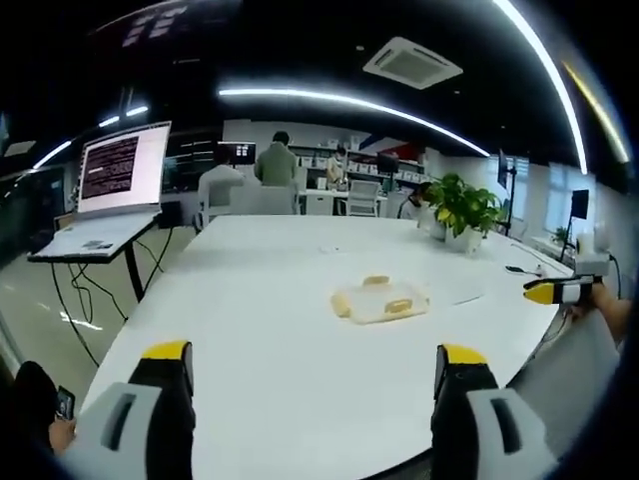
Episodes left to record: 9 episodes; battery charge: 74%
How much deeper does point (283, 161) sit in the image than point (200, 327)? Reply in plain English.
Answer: Just about 227.0 centimetres.
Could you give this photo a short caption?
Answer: Grippers over a white office table
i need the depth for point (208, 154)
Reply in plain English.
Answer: 431.2 centimetres.
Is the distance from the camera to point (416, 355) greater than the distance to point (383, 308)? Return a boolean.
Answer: false
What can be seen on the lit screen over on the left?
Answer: It shows a dark window with rows of light text on a pale background.
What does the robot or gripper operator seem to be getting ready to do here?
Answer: Handling the clear container on the table
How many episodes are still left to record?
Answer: 9 episodes
